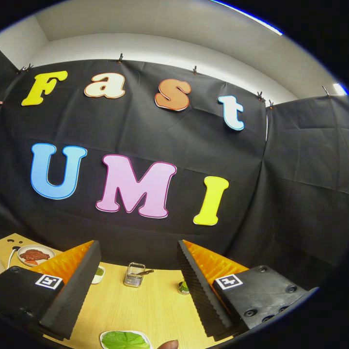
Q1. Can you tell how far the spot at (74, 141) is from the camera, in inches? Answer in a sentence.
A1. I'd say 25.2 inches.

Q2. Check whether the distance from the camera to the spot at (176, 182) exceeds 46 inches.
A2. No.

Q3. The spot at (165, 172) — depth, in inches? Answer in a sentence.
A3. I'd say 29.4 inches.

Q4. Looking at this photo, what's the depth of the spot at (28, 236), in inches? Tell me briefly.
A4. Close to 22.0 inches.

